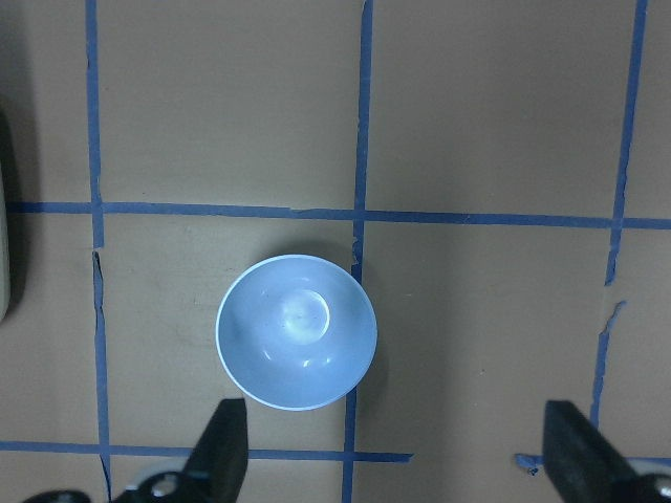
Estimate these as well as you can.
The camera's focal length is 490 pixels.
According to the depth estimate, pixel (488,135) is 44 cm from the camera.
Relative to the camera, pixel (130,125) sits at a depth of 44 cm.
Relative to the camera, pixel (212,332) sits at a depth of 47 cm.
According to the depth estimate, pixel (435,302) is 46 cm from the camera.
